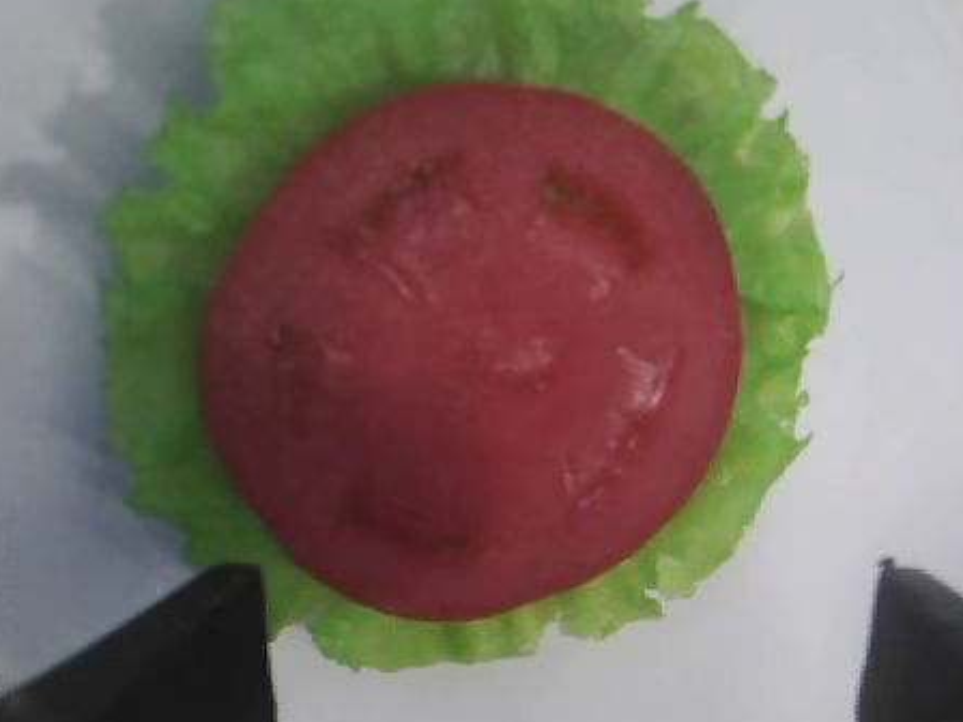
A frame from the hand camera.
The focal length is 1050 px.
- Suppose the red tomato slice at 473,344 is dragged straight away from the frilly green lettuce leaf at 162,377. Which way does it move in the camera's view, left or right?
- right
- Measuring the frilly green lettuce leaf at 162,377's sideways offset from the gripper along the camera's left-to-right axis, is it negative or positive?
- negative
